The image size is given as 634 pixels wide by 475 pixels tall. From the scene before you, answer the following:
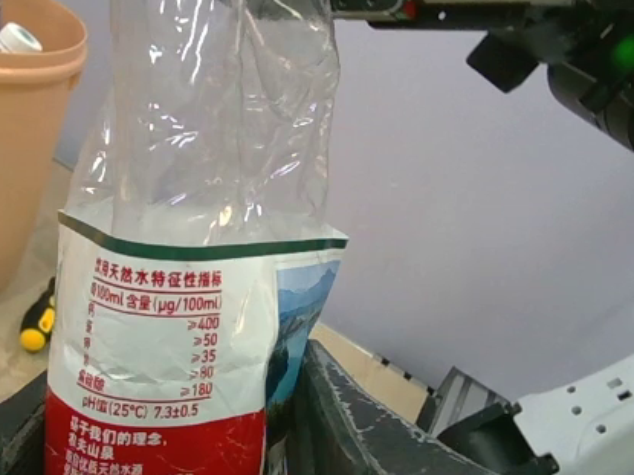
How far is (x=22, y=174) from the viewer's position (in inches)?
19.75

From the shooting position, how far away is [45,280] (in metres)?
0.624

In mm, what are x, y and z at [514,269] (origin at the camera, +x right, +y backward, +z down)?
(205, -729, 34)

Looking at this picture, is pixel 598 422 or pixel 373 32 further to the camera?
pixel 373 32

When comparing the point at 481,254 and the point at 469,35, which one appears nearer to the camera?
the point at 469,35

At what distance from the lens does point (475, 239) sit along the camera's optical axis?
0.733 metres

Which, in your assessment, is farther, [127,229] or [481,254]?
[481,254]

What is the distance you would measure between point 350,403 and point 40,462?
4.7 centimetres

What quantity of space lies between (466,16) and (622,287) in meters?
0.560

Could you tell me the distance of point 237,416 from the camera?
0.101 m

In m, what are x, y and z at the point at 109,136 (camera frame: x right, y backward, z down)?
(-0.032, -0.099, -0.016)

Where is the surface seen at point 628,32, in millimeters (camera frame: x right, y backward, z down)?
(131, -299, -87)

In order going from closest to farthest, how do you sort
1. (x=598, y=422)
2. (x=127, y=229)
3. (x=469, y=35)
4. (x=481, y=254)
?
1. (x=127, y=229)
2. (x=598, y=422)
3. (x=469, y=35)
4. (x=481, y=254)

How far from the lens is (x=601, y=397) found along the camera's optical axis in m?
0.440

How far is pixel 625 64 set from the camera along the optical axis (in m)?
0.303

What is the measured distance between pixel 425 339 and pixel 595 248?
20.9 cm

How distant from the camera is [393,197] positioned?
0.751 meters

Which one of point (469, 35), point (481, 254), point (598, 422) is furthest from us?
point (481, 254)

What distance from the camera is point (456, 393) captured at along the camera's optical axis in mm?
752

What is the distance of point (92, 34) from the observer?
84.0cm

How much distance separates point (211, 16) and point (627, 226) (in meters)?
0.653

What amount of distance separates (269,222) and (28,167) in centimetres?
45.8

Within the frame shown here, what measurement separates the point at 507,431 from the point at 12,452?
0.415 metres
